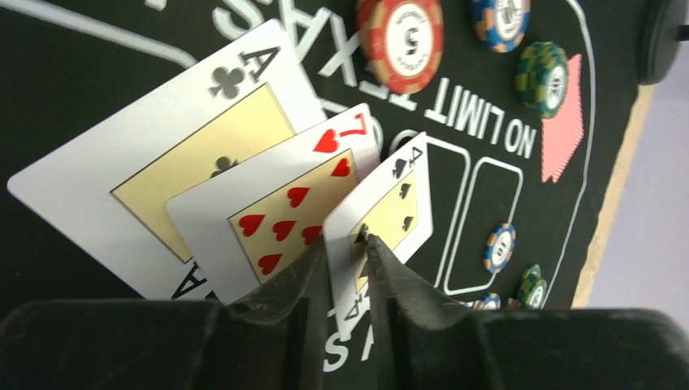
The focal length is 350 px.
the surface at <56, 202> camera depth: 8.9 cm
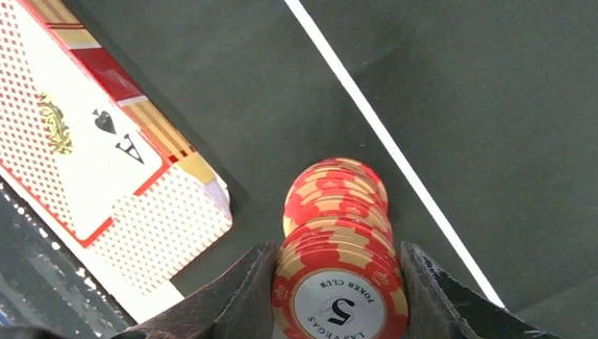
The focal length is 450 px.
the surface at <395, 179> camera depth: 18.9 cm
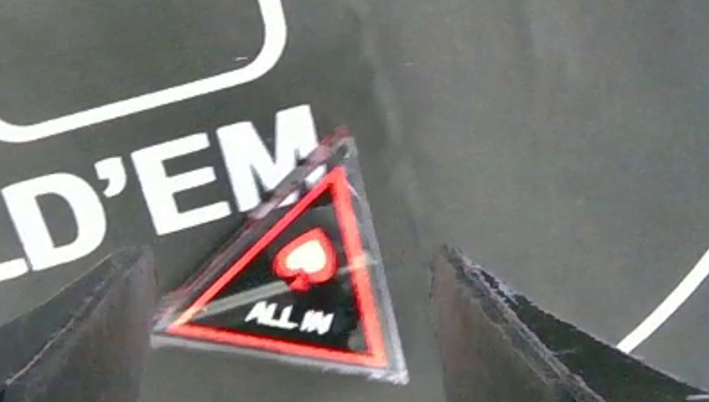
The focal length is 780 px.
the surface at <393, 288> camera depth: 20.6 cm
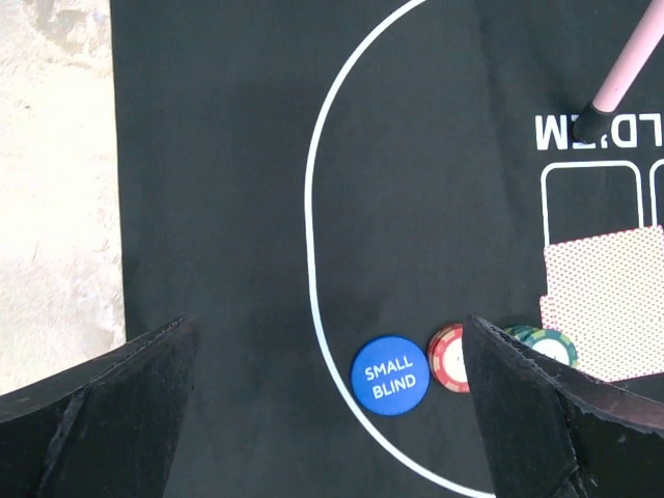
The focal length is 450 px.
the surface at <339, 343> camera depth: 27.0 cm
